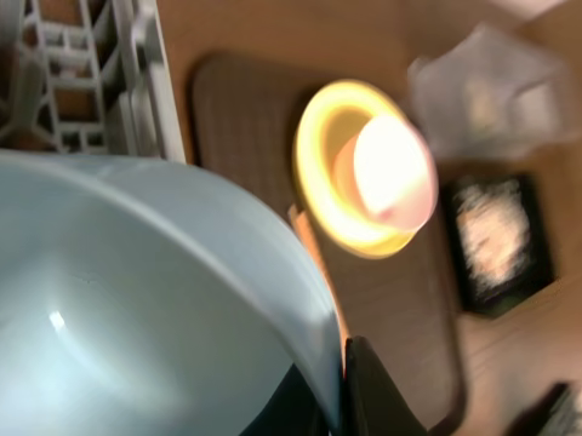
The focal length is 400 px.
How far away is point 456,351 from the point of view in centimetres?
47.1

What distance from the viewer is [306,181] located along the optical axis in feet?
1.243

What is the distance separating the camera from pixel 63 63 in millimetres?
271

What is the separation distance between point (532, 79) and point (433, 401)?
0.561 m

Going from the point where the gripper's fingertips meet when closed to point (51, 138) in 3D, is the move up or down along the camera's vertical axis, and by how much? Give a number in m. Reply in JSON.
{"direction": "up", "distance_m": 0.083}

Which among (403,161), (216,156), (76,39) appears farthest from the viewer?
(403,161)

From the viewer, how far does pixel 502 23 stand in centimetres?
76.5

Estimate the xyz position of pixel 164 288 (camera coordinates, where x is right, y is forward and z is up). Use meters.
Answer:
(-0.038, 0.124, -0.022)

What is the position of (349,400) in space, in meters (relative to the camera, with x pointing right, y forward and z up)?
(0.010, 0.067, -0.032)

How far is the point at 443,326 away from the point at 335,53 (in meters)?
0.351

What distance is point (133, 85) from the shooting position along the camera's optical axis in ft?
0.792

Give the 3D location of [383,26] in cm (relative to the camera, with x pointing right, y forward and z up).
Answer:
(12.5, 51.6, 25.8)

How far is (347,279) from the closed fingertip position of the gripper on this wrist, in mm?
305

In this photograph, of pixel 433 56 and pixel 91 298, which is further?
pixel 433 56

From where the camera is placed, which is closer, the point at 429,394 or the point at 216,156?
the point at 216,156

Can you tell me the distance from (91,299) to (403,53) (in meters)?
0.523

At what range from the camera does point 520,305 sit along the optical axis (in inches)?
23.49

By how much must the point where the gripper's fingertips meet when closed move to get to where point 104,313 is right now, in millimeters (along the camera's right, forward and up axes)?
(-67, 34, 4)

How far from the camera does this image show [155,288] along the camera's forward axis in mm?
124

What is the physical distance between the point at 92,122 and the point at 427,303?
0.385 meters

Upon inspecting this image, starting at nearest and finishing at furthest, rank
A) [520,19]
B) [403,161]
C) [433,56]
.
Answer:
1. [403,161]
2. [433,56]
3. [520,19]

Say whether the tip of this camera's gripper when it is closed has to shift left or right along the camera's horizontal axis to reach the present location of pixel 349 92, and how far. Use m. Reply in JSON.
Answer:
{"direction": "right", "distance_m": 0.056}

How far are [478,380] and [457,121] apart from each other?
36.9 cm

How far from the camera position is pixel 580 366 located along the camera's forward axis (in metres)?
0.689

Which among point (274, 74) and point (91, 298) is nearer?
point (91, 298)

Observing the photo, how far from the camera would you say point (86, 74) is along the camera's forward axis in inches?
10.90

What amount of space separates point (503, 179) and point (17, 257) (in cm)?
67.6
